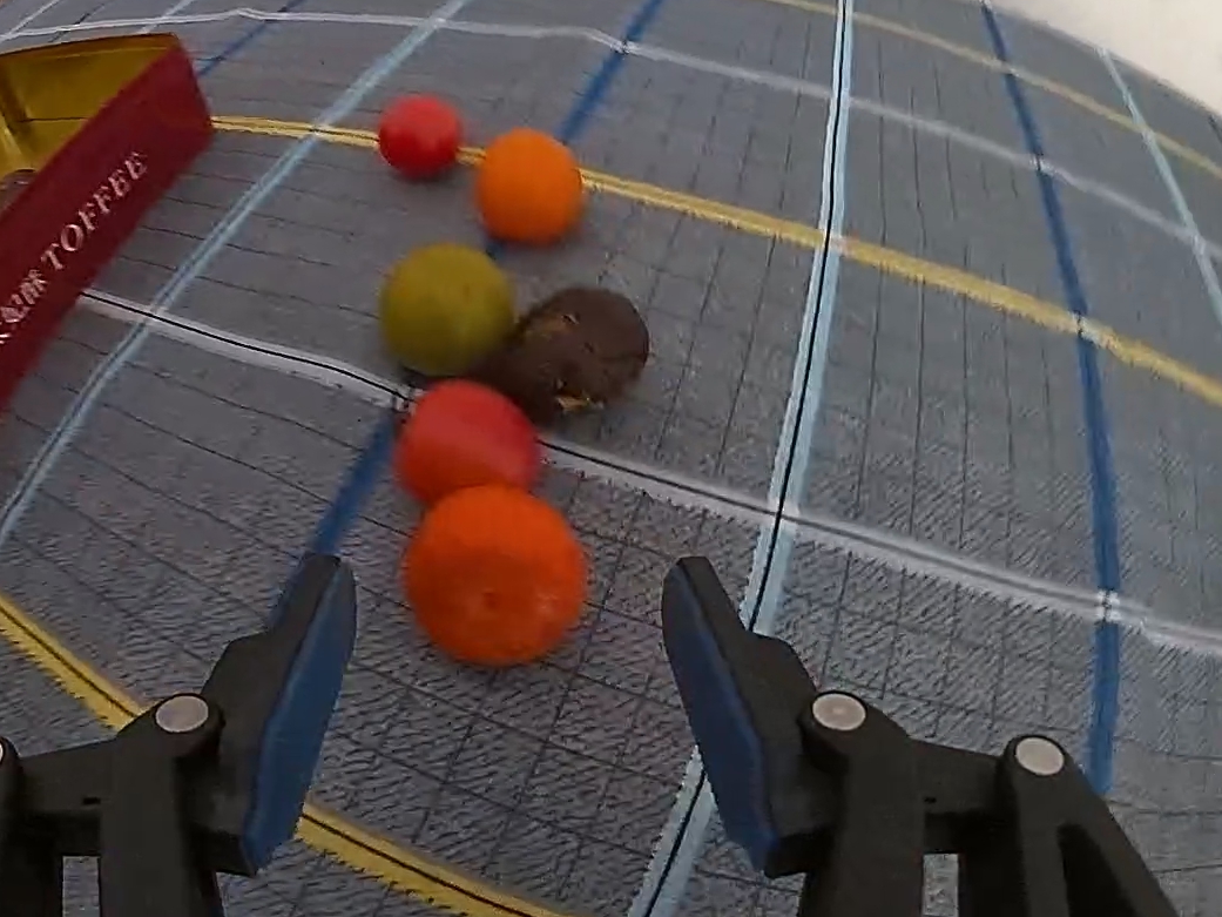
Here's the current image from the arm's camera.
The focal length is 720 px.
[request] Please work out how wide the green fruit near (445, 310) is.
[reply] Approx. 3.7 cm
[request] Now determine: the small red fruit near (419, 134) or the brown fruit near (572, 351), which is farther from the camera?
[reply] The small red fruit
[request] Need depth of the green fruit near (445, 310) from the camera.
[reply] Approx. 18.2 cm
